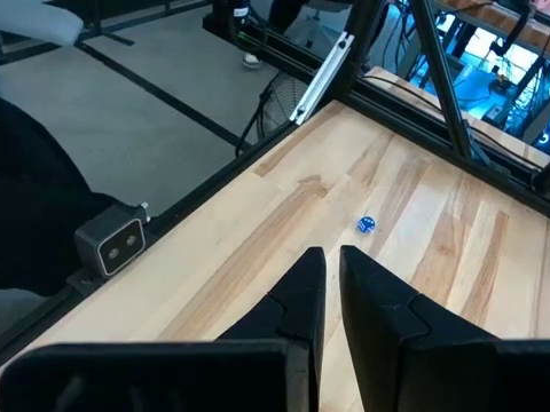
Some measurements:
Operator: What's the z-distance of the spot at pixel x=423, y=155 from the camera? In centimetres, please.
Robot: 55.5 centimetres.
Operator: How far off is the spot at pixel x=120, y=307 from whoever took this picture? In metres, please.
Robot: 0.321 metres.
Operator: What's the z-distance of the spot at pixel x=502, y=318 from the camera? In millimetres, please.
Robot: 382 millimetres.
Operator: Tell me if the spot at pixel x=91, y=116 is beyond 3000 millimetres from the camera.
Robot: No.
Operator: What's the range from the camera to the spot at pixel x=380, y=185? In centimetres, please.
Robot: 48.9 centimetres.
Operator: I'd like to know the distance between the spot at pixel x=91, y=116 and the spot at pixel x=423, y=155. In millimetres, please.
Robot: 1631 millimetres.
